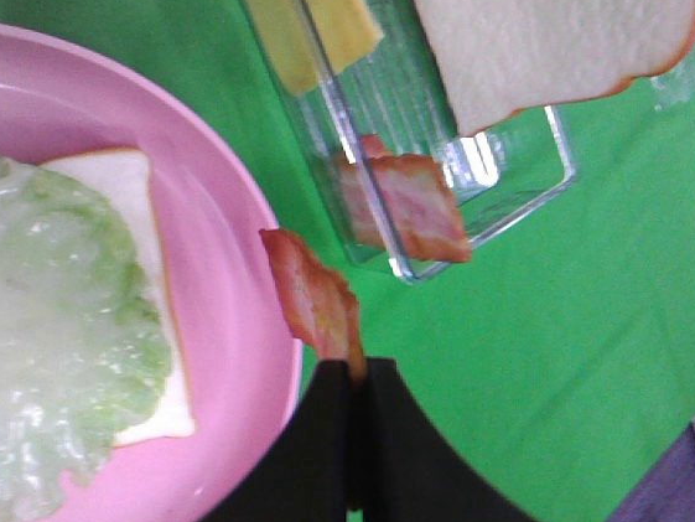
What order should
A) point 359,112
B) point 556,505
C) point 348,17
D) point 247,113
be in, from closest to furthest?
point 348,17
point 247,113
point 359,112
point 556,505

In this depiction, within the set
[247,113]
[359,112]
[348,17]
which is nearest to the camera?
[348,17]

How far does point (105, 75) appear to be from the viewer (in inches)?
8.21

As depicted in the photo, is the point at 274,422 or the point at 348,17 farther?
the point at 274,422

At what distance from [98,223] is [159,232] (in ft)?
0.078

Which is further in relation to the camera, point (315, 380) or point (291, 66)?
point (291, 66)

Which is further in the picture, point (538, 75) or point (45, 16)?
point (538, 75)

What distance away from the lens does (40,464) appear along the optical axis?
201 millimetres

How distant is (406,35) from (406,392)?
0.267 metres

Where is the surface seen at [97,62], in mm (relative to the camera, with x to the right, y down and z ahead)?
(-84, -66, 205)

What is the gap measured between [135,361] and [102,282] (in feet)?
0.101

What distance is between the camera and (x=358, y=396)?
4.10 inches

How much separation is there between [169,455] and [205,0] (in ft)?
0.623

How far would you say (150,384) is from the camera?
0.222 m

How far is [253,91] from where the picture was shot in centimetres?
27.4

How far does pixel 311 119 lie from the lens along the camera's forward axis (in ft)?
0.941

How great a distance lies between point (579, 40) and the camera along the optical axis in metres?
0.274

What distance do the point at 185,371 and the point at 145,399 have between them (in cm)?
1.8

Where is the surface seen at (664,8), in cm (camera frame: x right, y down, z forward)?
(12.7, -10.1, 24.4)

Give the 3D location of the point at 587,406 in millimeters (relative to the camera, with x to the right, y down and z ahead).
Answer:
(158, 95, 406)

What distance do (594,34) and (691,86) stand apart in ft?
0.923

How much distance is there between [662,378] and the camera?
0.456m

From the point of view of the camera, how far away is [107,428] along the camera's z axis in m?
0.214
